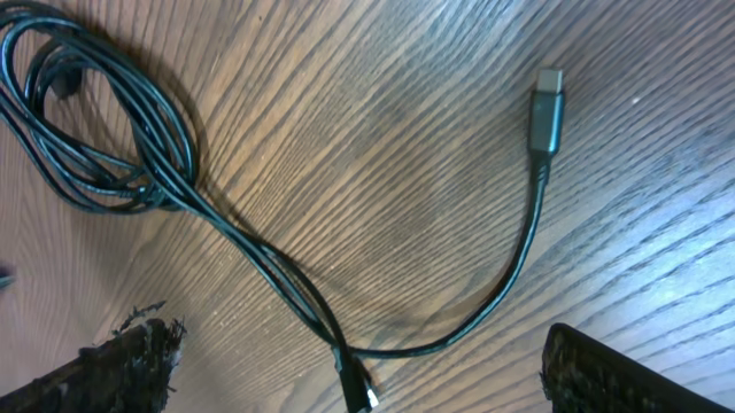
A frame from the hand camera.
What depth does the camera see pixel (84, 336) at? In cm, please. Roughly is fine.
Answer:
around 43 cm
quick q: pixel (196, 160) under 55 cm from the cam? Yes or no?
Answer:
yes
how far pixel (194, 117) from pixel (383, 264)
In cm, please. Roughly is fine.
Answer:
around 13 cm
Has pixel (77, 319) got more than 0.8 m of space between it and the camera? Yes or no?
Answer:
no
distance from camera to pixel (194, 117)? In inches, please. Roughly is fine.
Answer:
around 8 in
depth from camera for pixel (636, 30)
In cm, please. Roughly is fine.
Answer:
around 12 cm
